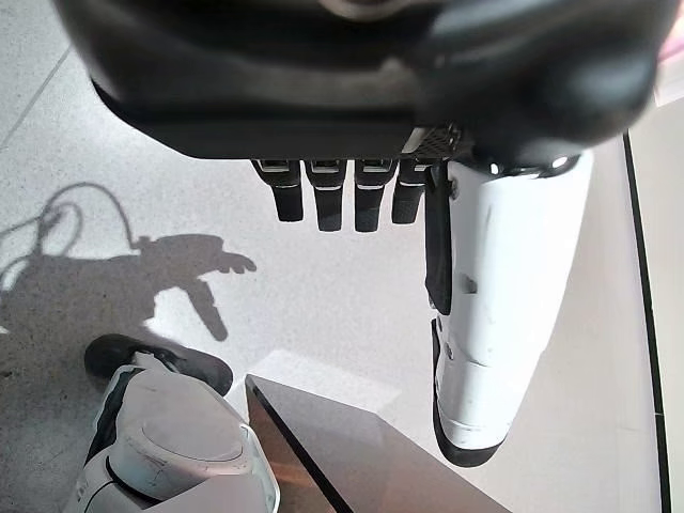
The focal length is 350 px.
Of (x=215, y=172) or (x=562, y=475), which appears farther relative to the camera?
(x=562, y=475)

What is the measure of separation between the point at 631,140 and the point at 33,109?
7.845 ft

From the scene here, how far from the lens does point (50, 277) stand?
433mm

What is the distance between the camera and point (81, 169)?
472 mm

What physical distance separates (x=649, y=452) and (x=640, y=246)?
884mm

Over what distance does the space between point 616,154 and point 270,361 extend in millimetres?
2023

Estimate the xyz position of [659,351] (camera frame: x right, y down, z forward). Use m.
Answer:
(1.276, 0.408, 1.417)

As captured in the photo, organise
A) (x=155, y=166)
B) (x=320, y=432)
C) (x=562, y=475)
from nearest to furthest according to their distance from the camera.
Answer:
(x=320, y=432) → (x=155, y=166) → (x=562, y=475)

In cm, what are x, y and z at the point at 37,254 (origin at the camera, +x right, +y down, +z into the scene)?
(-39.0, 0.3, 43.0)

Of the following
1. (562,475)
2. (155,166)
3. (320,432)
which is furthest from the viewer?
(562,475)

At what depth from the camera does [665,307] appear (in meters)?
1.46

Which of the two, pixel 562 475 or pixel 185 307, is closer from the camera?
pixel 185 307

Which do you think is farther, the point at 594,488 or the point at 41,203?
the point at 594,488

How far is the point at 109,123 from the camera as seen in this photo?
503mm

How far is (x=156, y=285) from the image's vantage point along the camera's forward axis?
49.3 centimetres

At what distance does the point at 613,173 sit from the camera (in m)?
1.69

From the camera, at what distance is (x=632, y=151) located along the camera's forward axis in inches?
71.10

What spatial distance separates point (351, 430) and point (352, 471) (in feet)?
0.49

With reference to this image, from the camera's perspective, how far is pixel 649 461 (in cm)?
129.2

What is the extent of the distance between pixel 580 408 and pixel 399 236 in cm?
89.7

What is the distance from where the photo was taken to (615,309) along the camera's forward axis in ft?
4.58

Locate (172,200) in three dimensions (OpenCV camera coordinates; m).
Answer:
(-0.271, -0.079, 0.525)

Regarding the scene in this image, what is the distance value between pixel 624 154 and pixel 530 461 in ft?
5.57
